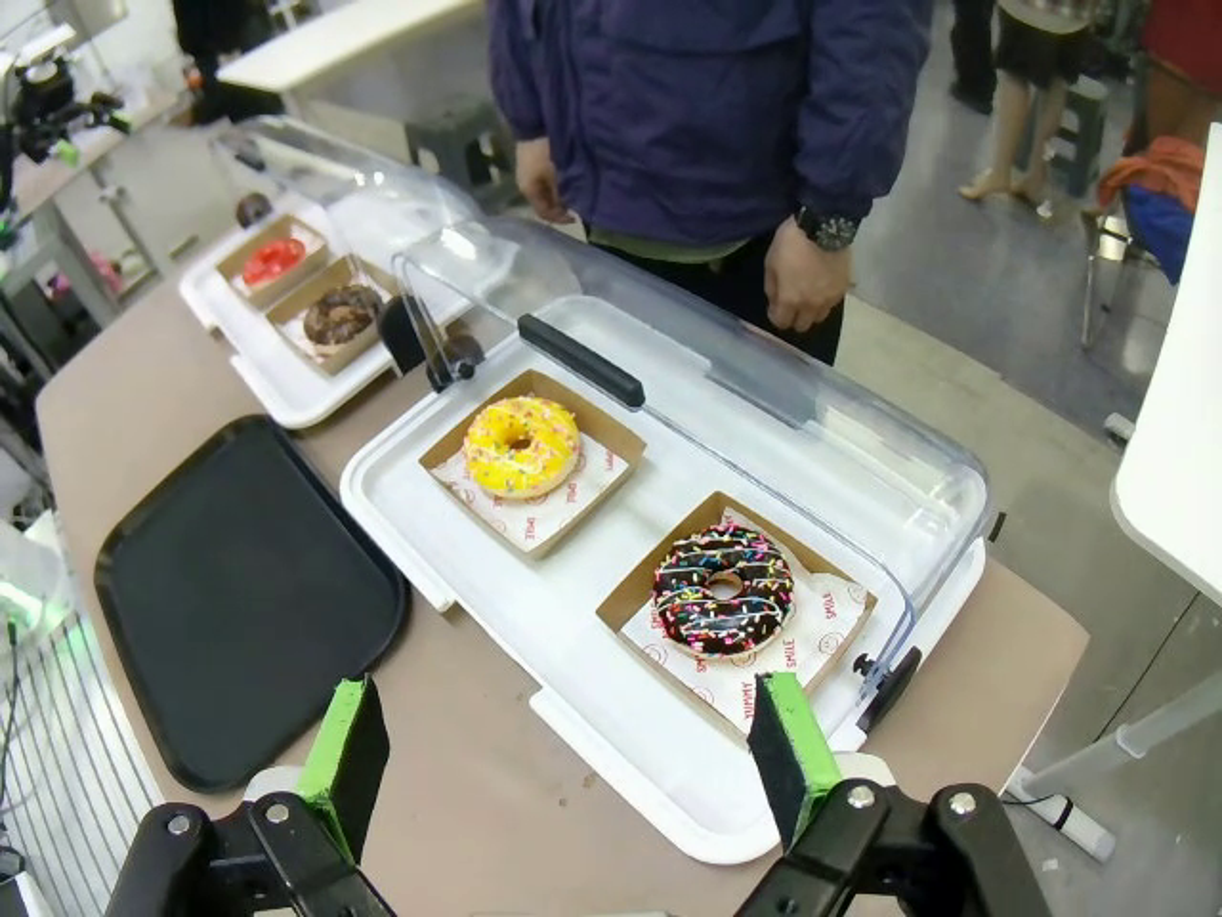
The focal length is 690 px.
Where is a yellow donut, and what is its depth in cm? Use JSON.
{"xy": [524, 440], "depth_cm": 55.9}
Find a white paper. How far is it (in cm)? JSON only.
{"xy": [829, 602], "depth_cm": 44.3}
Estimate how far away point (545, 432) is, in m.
0.55
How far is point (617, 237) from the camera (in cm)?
76.6
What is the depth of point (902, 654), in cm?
41.2
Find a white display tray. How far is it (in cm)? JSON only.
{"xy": [294, 390], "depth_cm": 68.0}
